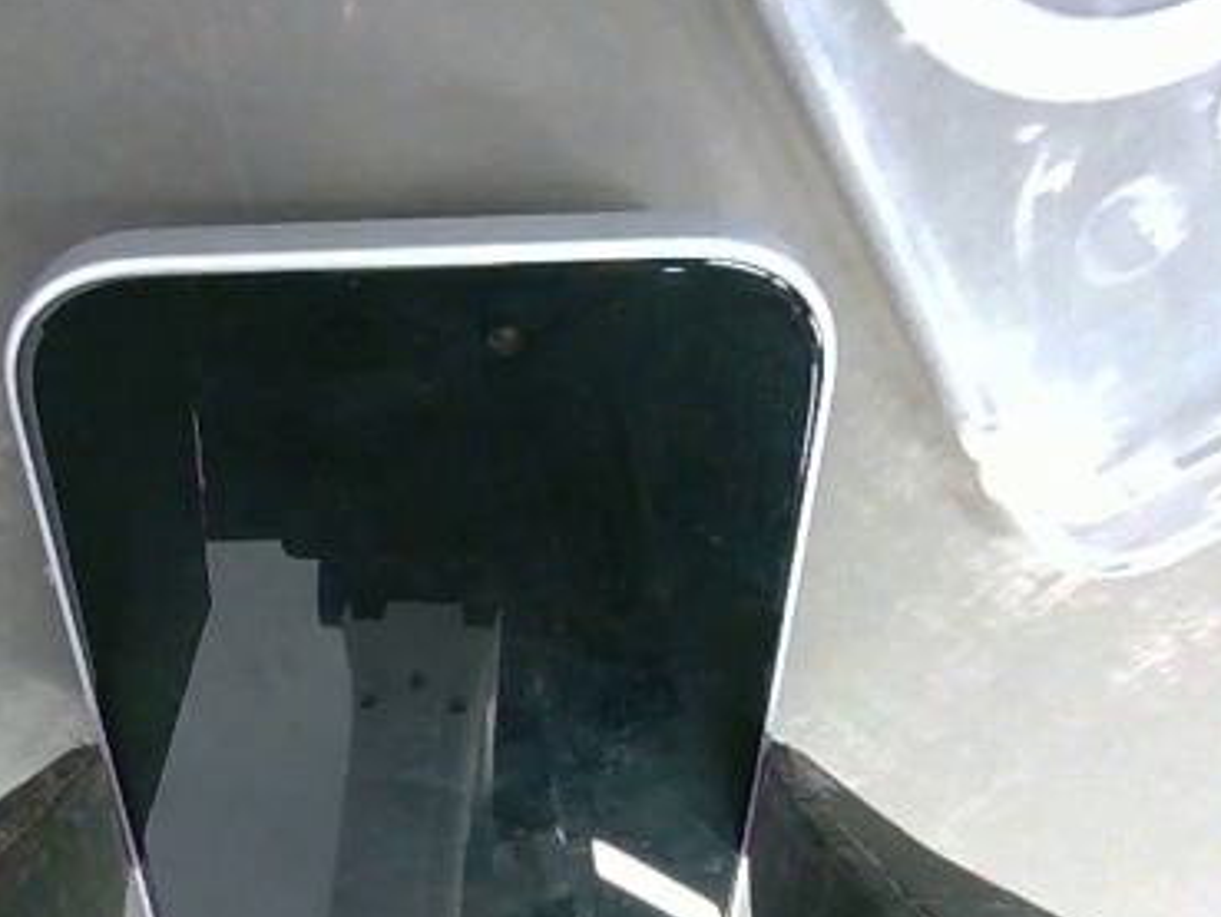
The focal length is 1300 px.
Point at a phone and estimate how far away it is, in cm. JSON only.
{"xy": [425, 514], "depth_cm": 12.2}
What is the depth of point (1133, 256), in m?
0.133
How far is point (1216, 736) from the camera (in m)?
0.175
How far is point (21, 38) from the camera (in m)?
0.111
